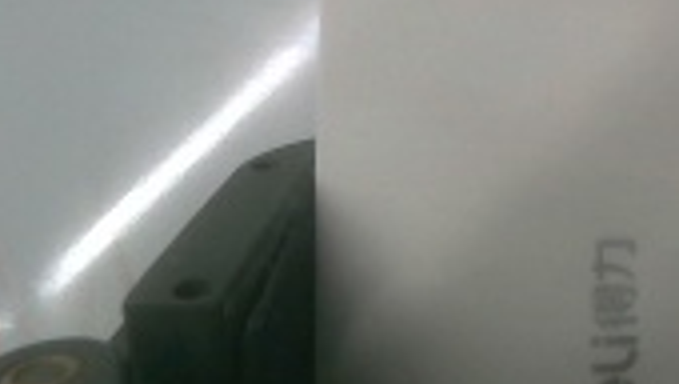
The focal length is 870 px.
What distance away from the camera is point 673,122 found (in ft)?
0.284

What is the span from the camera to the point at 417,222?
0.090m

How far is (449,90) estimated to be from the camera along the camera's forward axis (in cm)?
9.0

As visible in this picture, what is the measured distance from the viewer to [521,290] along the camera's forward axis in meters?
0.088

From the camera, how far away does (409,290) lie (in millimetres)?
90

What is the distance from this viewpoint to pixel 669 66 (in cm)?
8.7

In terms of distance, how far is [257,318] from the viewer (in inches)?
3.03

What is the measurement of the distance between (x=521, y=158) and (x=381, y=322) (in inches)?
0.87

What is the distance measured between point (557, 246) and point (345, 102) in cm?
2.7

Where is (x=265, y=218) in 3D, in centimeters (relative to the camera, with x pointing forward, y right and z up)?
(8.6, -0.7, -0.2)

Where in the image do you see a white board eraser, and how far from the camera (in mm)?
(597,206), 87 mm

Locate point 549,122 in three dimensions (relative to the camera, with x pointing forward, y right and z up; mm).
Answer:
(88, 22, 7)

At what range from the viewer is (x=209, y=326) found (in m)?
0.072
